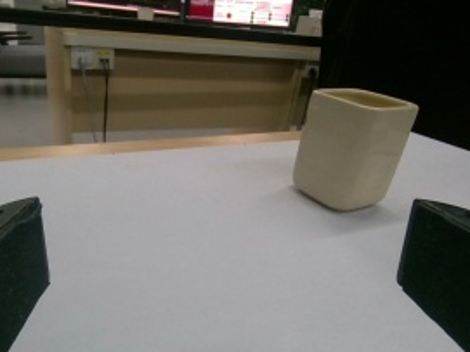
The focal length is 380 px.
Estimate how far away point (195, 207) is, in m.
0.372
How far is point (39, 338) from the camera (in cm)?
21.3
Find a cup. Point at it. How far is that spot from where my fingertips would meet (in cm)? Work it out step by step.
Where the fingertips would meet: at (217, 214), depth ≈ 11.2 cm
Cup: at (358, 125), depth ≈ 34.0 cm
Ahead = object depth - fingertip depth = 34.0 - 11.2 = 22.8 cm
Right of the fingertips ≈ 14.8 cm
Down from the fingertips ≈ -7.7 cm
Distance = sqrt(ahead^2 + right^2 + down^2) = sqrt(22.8^2 + 14.8^2 + (-7.7)^2) = 28.3 cm
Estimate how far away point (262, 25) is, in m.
2.180
